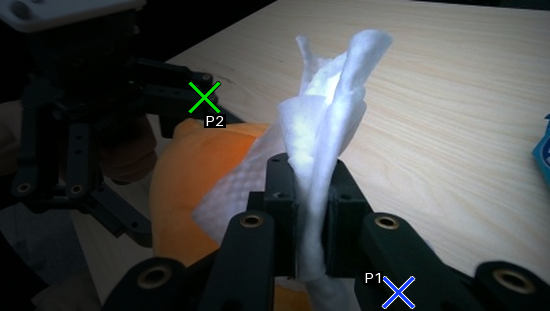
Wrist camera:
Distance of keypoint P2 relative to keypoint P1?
About 18.3 cm, straight-line.
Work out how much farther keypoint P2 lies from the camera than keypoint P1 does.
Keypoint P2 is 15.5 cm farther back.
